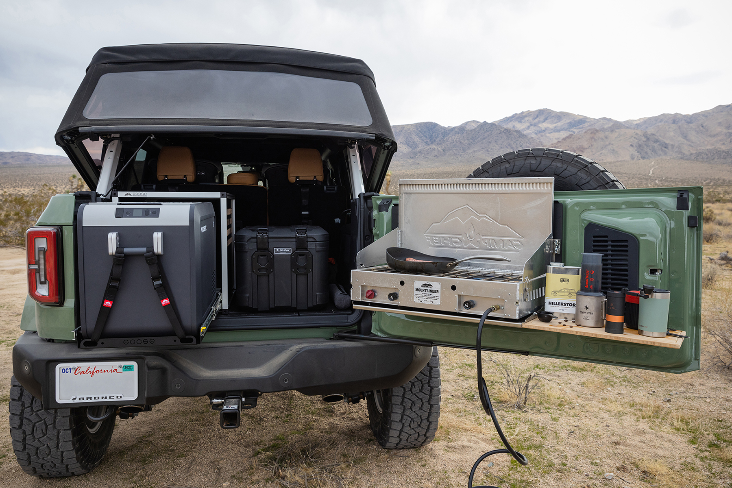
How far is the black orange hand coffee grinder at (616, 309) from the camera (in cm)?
178.6
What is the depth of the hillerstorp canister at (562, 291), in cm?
196.3
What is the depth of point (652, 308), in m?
1.734
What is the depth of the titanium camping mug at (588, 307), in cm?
185.8
